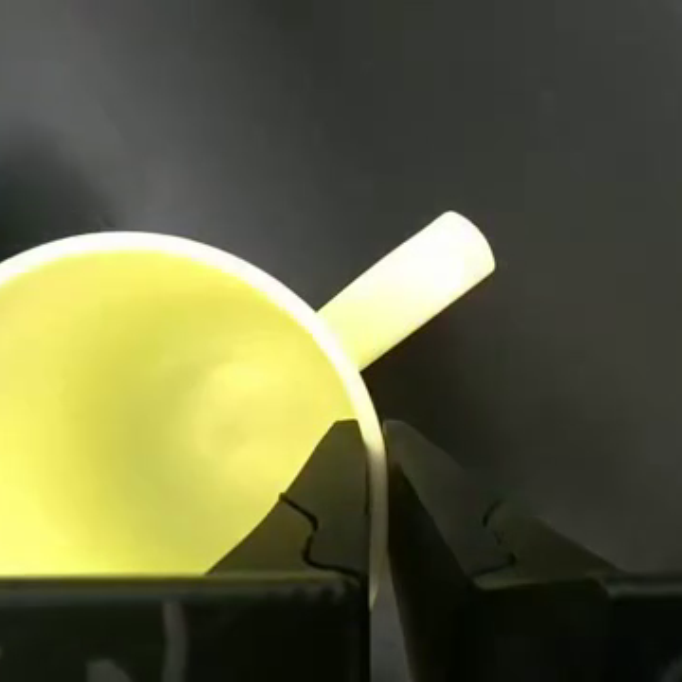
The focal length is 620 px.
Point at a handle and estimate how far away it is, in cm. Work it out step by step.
Location: (436, 266)
Edges: (387, 257), (431, 316)
Size in the image = sqrt((431 - 387)^2 + (316 - 257)^2) = 74 px
True size ≈ 1.6 cm
Distance = focal length * true size / size in the image = 620 * 1.6 / 74 = 13.4 cm
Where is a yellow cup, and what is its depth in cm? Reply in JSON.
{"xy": [125, 385], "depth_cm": 14.2}
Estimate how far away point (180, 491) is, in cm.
15.1
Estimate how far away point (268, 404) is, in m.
0.150
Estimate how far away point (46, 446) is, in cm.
13.1
